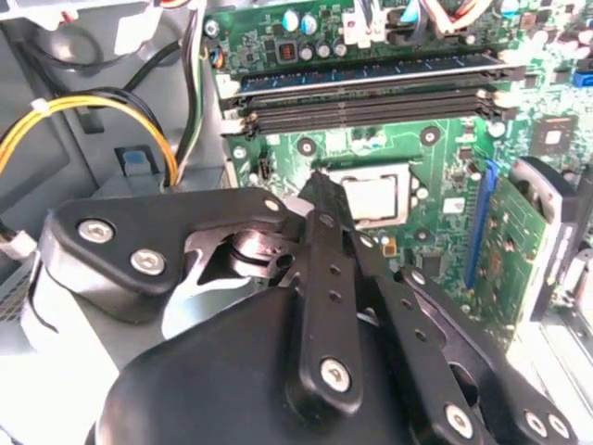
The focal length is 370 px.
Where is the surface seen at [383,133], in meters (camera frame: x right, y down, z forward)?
(0.053, -0.052, 0.222)

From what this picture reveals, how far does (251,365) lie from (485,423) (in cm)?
6.3

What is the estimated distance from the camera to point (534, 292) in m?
0.193

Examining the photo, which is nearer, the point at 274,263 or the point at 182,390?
the point at 182,390

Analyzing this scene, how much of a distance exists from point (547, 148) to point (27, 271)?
0.295 metres

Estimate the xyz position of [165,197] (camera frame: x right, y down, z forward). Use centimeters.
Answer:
(-3.3, -0.6, 9.4)

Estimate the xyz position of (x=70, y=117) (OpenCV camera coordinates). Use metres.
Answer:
(-0.146, -0.067, 0.236)

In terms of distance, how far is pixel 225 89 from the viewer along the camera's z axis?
19.3cm

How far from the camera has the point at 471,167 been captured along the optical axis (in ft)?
0.740

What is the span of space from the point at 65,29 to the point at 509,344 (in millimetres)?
320

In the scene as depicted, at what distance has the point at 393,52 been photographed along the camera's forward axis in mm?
197

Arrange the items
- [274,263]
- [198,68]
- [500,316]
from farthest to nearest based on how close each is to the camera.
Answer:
[500,316] → [198,68] → [274,263]

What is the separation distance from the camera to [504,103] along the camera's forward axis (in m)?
0.191

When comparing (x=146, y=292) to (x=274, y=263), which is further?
(x=274, y=263)

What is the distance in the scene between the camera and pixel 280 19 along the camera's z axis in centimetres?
18.9

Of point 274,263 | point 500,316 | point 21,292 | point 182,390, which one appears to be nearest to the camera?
point 182,390

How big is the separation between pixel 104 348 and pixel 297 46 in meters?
0.176

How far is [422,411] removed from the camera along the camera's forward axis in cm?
6.8

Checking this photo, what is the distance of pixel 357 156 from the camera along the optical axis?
23.2 cm

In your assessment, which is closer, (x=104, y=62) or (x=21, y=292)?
(x=21, y=292)

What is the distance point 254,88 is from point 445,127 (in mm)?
115

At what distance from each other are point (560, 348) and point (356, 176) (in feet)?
0.678

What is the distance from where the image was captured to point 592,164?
22.2cm
